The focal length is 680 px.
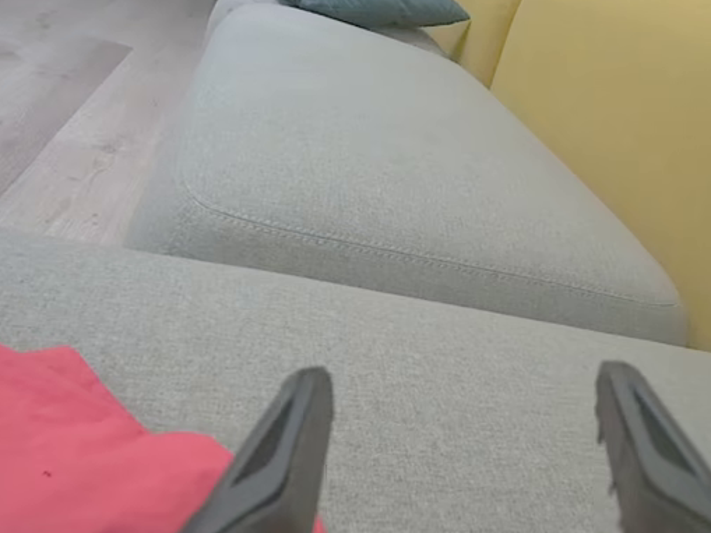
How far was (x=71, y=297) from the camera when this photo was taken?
1.158ft

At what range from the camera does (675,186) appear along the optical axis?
0.83m

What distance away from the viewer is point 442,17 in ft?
5.69

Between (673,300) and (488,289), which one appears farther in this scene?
(673,300)

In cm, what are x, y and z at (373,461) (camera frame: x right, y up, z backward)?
(0.7, -8.0, -27.8)

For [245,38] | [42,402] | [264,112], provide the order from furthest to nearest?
[245,38]
[264,112]
[42,402]

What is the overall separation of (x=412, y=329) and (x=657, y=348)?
0.635 ft

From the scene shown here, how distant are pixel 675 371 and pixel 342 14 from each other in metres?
1.35

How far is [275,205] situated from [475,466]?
14.29 inches

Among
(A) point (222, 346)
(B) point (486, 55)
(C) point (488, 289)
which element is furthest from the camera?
(B) point (486, 55)

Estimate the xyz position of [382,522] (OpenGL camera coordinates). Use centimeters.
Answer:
(1.0, -9.6, -25.0)

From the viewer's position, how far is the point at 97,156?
146.1cm

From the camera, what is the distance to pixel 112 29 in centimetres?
244.0

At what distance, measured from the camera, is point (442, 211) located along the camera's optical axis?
2.164 feet

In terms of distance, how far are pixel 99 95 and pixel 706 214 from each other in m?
1.49

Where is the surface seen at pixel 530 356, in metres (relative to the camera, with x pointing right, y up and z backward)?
(0.106, -0.055, -0.405)

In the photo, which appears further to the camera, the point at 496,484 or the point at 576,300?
the point at 576,300

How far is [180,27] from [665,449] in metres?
2.91

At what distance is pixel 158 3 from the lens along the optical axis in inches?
120.20

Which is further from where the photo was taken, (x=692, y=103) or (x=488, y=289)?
(x=692, y=103)

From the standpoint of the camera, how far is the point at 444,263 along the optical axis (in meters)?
0.62

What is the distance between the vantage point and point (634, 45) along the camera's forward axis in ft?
3.32

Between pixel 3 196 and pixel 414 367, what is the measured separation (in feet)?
3.50
